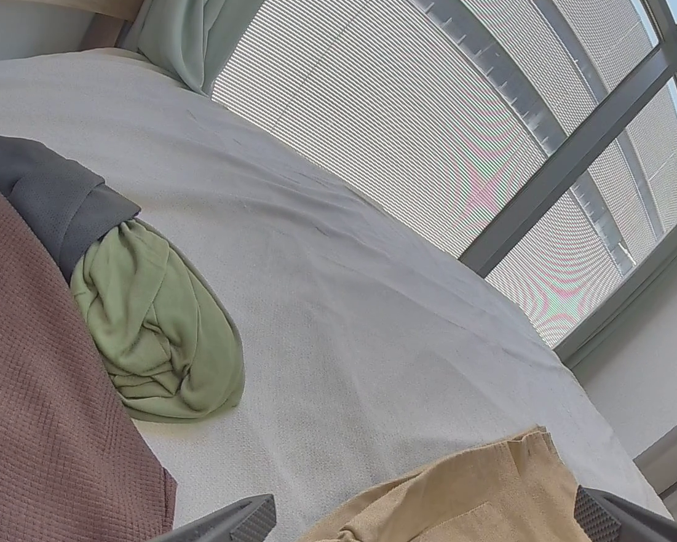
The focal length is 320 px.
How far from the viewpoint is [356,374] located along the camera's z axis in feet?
0.941

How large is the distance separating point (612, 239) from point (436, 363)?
5.616 ft

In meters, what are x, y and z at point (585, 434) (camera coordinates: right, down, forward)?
(0.576, 0.372, 0.536)

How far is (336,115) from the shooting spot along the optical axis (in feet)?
3.575

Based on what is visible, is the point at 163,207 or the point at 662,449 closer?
the point at 163,207

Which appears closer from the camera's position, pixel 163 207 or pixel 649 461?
pixel 163 207

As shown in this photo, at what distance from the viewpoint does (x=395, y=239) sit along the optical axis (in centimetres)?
86.9

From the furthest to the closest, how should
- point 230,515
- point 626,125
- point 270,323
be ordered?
1. point 626,125
2. point 270,323
3. point 230,515

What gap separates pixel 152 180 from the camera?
340 mm

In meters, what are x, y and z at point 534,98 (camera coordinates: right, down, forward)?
(0.754, -0.762, 1.116)

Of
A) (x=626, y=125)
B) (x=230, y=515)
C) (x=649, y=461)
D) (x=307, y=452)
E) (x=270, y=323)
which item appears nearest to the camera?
(x=230, y=515)

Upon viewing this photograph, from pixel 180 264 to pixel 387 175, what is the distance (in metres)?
1.107

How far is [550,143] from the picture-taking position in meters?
1.225

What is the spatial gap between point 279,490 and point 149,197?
0.294 m

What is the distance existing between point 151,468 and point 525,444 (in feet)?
1.204

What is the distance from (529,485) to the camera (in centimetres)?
24.6

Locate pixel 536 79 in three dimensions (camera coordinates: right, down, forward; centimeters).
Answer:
(74.1, -83.2, 107.3)

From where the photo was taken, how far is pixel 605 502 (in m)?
0.050

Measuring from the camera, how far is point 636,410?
121.0cm

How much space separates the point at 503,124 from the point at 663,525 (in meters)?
1.446

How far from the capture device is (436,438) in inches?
10.45

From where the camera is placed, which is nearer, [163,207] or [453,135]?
[163,207]

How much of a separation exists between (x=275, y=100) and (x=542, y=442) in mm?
1162
